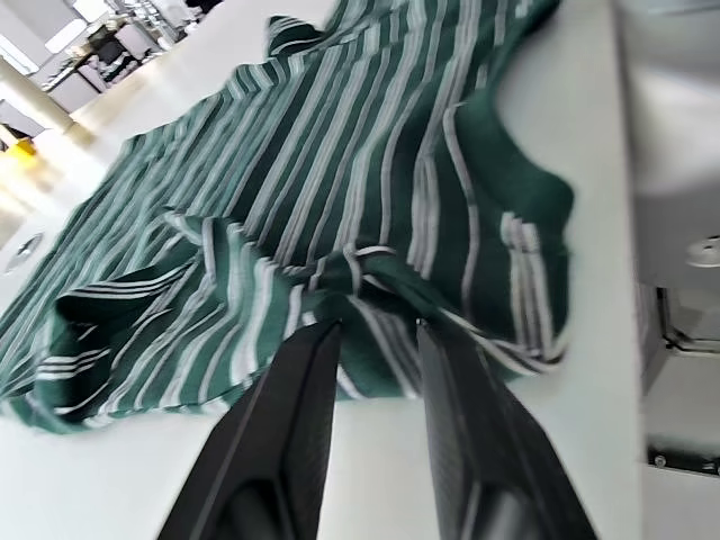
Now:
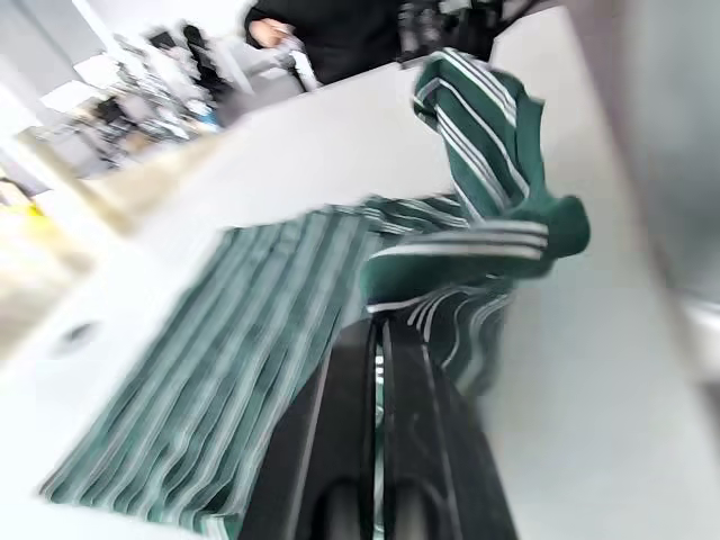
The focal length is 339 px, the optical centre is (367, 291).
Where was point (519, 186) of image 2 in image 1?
moved
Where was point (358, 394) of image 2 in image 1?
on the gripper
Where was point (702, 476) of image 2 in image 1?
[622, 285]
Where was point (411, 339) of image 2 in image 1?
on the gripper
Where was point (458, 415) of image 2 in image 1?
on the gripper
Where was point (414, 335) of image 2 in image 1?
on the gripper
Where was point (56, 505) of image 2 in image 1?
out of view
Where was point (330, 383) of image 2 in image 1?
on the gripper
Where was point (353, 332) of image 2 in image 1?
on the gripper
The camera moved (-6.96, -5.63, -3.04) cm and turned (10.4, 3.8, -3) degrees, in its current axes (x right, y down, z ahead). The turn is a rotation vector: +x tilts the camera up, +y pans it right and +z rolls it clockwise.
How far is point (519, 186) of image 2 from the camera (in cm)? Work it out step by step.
In image 1: it moved, so can't triangulate
Depth ~ 12.6 cm
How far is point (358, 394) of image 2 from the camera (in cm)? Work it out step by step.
In image 1: it moves with the camera, so can't triangulate
Depth ~ 6.4 cm
